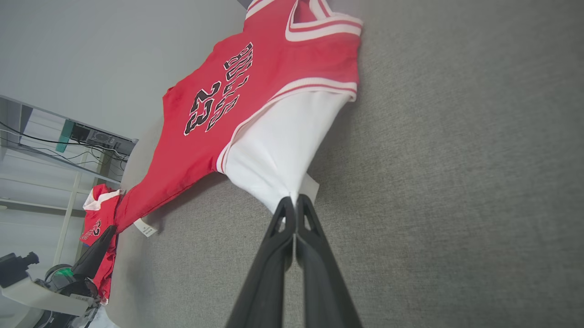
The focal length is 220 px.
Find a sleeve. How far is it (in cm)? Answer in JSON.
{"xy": [278, 155], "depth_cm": 14.1}
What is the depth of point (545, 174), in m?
0.100
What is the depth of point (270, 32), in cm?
25.8
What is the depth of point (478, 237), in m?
0.111
